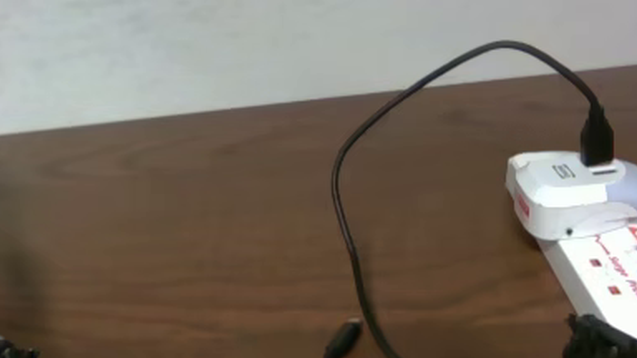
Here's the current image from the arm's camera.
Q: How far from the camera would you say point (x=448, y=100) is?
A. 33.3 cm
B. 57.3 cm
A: B.
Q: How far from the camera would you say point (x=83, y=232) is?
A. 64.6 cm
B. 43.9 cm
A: B.
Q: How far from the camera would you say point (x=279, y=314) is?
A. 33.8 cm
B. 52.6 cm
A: A.
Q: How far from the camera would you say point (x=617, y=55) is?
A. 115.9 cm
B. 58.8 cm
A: B.
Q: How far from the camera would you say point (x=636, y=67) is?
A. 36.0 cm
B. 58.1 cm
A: B.
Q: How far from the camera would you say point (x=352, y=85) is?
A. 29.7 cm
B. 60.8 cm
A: B.
